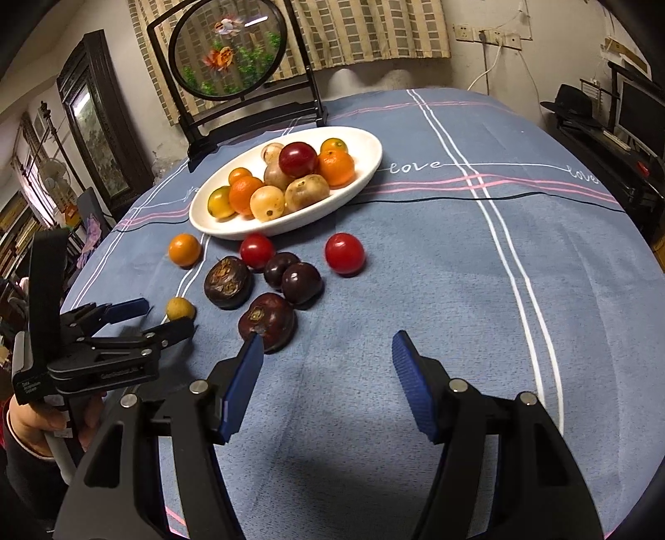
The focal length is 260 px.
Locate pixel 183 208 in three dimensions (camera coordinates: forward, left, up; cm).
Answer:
(37.5, 24.7, 10.7)

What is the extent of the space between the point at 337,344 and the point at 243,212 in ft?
0.606

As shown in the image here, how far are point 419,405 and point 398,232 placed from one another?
6.18 inches

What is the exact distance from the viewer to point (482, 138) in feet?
0.940

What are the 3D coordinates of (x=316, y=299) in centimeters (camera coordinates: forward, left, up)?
(18.8, 0.9, -2.1)

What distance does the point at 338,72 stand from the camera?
883 mm

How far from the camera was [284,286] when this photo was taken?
0.579ft

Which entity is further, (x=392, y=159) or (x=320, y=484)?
(x=392, y=159)

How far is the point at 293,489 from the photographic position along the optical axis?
10.0 centimetres

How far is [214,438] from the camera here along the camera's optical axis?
0.060 m

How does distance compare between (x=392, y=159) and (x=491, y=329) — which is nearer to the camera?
(x=491, y=329)

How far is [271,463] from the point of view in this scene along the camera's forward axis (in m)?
0.112

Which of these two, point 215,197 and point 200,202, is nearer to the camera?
point 215,197

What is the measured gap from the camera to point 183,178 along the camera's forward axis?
0.502 m

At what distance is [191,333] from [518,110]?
143.9 cm

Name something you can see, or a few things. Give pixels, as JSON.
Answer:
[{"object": "beige checked curtain", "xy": [374, 29]}, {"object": "black hat", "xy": [575, 104]}, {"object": "round painted goldfish panel", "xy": [231, 50]}]

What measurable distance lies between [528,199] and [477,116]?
0.272 metres

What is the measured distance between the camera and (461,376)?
12.3 centimetres
